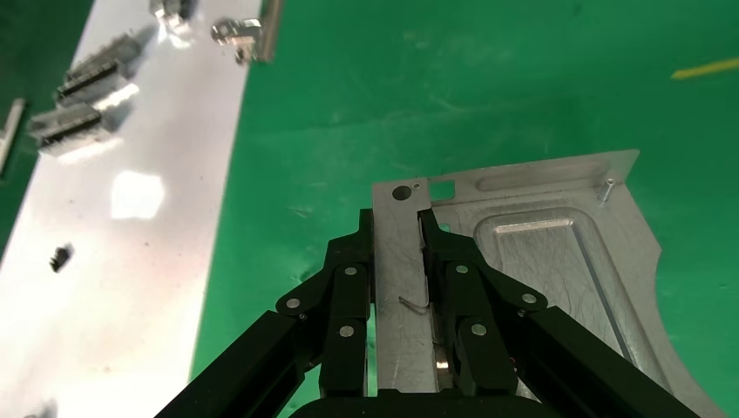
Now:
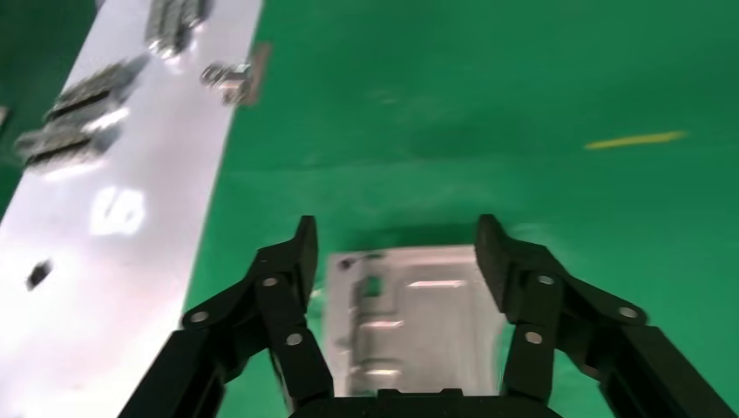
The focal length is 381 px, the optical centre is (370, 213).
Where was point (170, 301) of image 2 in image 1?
[195, 280]
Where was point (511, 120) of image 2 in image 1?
[571, 54]
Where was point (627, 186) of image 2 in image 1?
[725, 121]
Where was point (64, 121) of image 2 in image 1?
[75, 99]
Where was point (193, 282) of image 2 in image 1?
[215, 258]
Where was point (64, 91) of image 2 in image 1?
[72, 69]
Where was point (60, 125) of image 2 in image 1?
[71, 104]
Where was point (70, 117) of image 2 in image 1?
[80, 95]
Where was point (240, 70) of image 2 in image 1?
[252, 24]
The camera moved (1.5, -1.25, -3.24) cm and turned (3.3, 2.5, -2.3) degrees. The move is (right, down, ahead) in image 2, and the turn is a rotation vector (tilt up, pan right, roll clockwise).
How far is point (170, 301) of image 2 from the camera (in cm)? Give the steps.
Same point in image 1: (195, 280)
Lens distortion: small
Corrected for the turn = (195, 280) rotated by (-3.3, -2.5, 2.3) degrees = (169, 297)
Parallax in y = 297 - 301 = -4 px, too small to triangulate
Estimated depth ~ 42.9 cm
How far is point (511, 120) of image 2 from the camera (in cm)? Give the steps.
Same point in image 1: (571, 54)
Lens distortion: small
Corrected for the turn = (571, 54) rotated by (-3.3, -2.5, 2.3) degrees = (552, 90)
Parallax in x = 552 - 511 = 41 px
Pixels from centre = 552 - 370 = 182 px
Depth = (focal length * move right - pixels from centre * move ahead) / parallax = (381 * 1.5 - 182 * (-3.24)) / 41 = (571.5 - (-589.68)) / 41 = 1161.18 / 41 = 28.3 cm
